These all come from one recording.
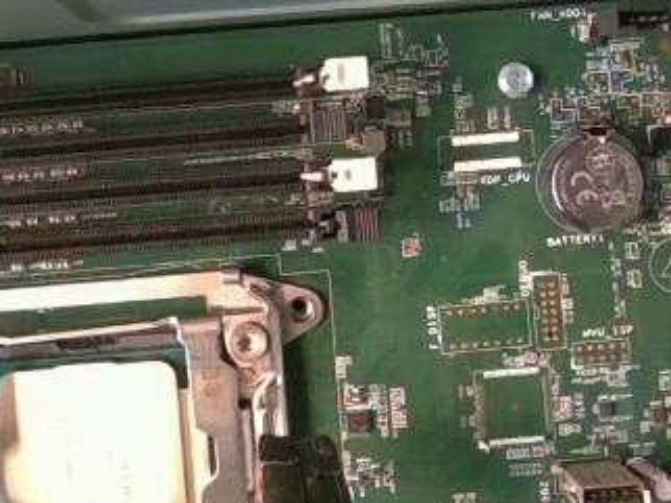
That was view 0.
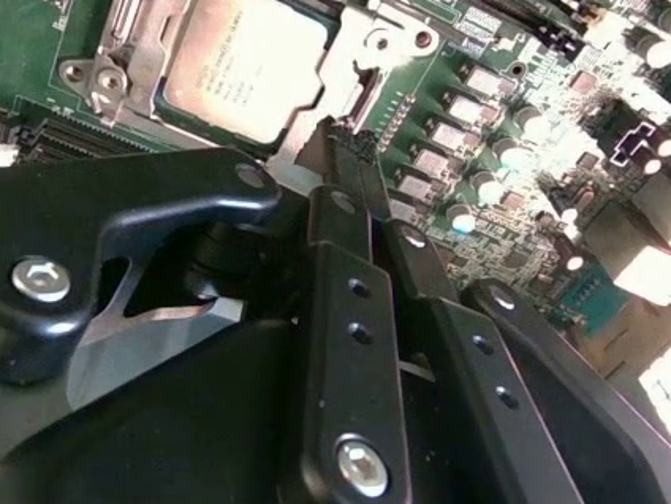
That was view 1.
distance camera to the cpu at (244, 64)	18.7 cm.
